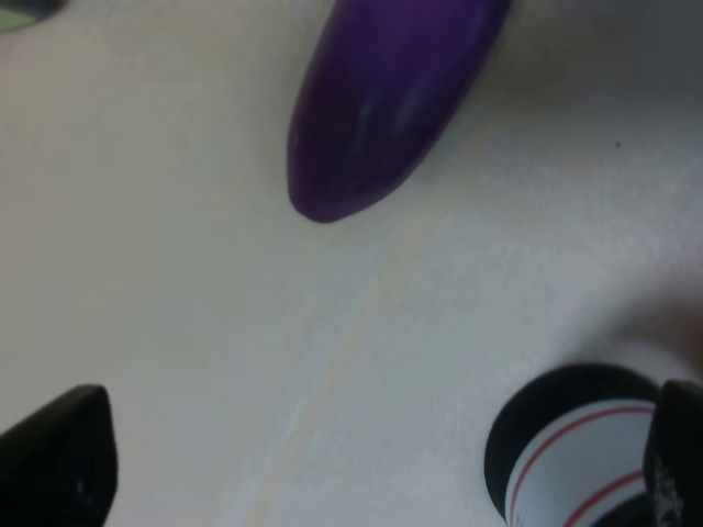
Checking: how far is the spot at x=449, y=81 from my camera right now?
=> 22.0 cm
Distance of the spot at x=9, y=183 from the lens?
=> 23.7 cm
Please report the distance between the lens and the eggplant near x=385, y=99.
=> 21.6 cm
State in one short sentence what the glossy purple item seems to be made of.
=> It seems to be made of smooth plastic.
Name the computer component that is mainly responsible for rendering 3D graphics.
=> The graphics card (GPU)
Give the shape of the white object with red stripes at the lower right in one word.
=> Cylinder
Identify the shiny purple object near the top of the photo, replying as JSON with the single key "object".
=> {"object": "eggplant"}
